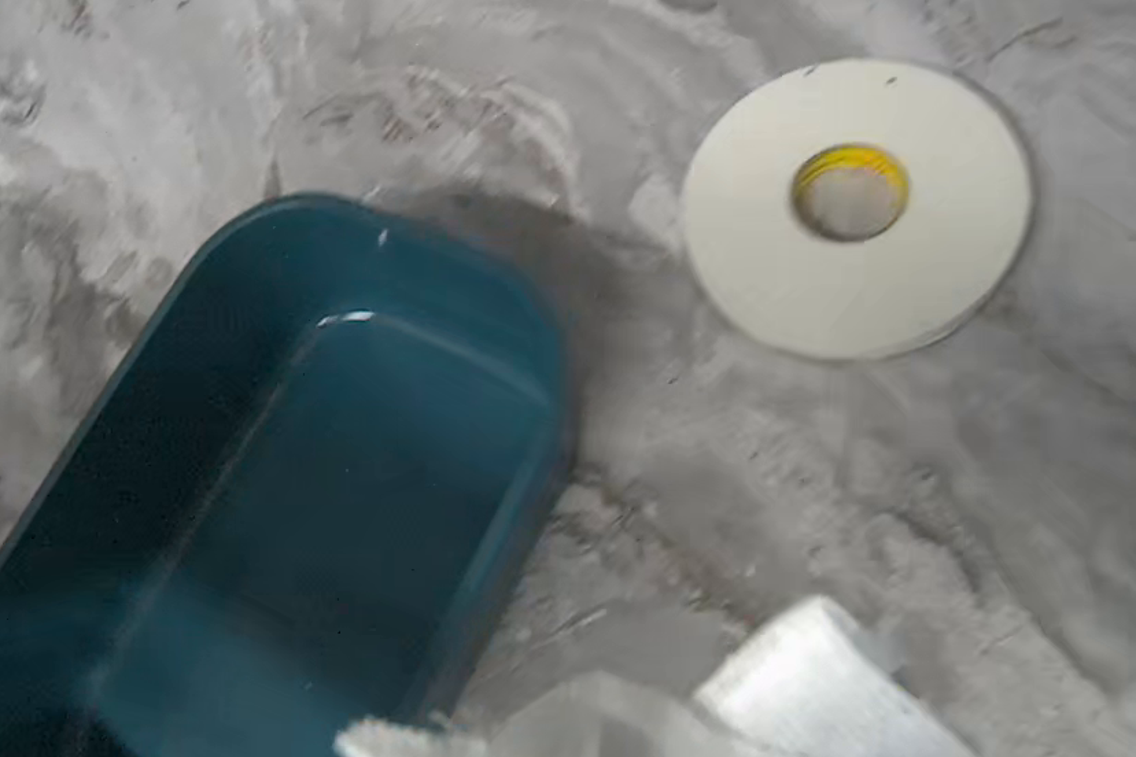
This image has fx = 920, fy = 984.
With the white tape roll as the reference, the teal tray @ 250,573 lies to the left in the picture.
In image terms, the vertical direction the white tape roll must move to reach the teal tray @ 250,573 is down.
